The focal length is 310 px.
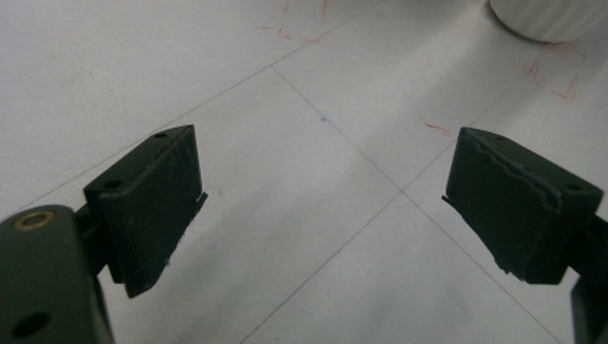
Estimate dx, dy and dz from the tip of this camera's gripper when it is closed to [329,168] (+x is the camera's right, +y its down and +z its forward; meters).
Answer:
(0.006, 0.003, 0.032)

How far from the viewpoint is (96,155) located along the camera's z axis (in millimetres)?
132

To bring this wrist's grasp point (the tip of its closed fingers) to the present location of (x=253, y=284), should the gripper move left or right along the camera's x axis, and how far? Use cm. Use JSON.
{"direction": "left", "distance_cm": 2.4}

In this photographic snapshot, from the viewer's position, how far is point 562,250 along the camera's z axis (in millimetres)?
67

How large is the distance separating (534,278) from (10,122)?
19.7 centimetres

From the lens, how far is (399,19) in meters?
0.190

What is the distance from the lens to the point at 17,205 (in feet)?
0.390

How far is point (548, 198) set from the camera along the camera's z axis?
0.213 ft

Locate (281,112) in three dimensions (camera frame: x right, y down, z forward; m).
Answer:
(-0.011, -0.029, 0.151)

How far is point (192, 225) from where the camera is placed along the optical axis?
123 millimetres

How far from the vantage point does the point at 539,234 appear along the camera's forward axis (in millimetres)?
67

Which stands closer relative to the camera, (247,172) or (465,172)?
(465,172)

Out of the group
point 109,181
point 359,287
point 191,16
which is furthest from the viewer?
point 191,16

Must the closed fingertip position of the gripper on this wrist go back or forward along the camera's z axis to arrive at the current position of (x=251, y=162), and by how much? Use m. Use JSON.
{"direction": "forward", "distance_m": 0.030}

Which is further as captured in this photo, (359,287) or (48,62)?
(48,62)

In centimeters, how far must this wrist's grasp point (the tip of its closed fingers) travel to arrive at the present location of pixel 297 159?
3.4

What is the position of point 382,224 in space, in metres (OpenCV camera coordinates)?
(0.033, 0.022, 0.131)

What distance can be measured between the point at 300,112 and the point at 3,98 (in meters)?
0.134

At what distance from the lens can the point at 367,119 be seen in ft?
0.506

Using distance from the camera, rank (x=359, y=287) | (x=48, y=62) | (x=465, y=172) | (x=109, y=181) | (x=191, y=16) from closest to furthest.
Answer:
(x=109, y=181), (x=465, y=172), (x=359, y=287), (x=48, y=62), (x=191, y=16)

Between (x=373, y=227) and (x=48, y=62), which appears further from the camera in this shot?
(x=48, y=62)

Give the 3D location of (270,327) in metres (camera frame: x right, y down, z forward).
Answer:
(-0.012, 0.055, 0.109)

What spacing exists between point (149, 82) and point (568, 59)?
0.238 metres

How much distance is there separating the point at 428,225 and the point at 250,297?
0.256ft

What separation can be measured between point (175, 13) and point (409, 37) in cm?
13.5

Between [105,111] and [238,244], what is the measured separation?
0.089m

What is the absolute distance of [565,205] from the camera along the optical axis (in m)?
0.063
